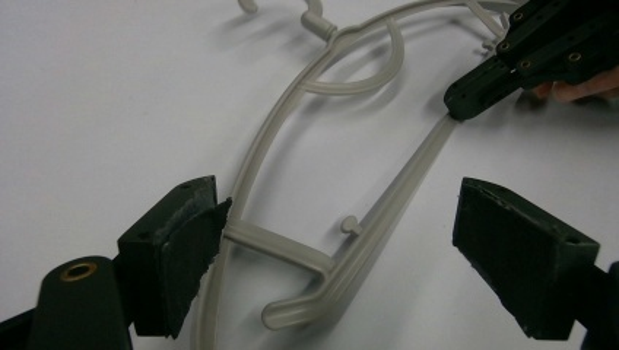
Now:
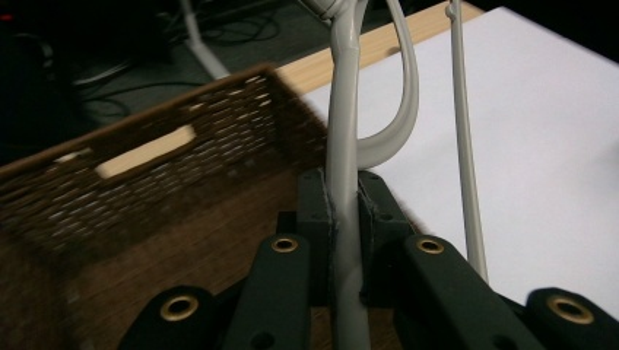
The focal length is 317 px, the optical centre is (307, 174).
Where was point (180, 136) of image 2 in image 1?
out of view
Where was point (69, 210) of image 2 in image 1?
out of view
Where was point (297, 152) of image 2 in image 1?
out of view
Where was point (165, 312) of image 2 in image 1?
on the gripper
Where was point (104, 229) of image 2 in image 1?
out of view
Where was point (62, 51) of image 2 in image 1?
out of view
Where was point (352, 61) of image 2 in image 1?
moved
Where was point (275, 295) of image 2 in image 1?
on the gripper
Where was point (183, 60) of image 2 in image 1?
out of view
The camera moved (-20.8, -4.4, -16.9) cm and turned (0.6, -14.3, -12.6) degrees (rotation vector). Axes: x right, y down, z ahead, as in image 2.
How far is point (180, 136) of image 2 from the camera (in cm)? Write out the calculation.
Same point in image 1: out of view, so can't triangulate
Estimated depth ≈ 41.4 cm
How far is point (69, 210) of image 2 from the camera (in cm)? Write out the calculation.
Same point in image 1: out of view, so can't triangulate
Estimated depth ≈ 28.4 cm
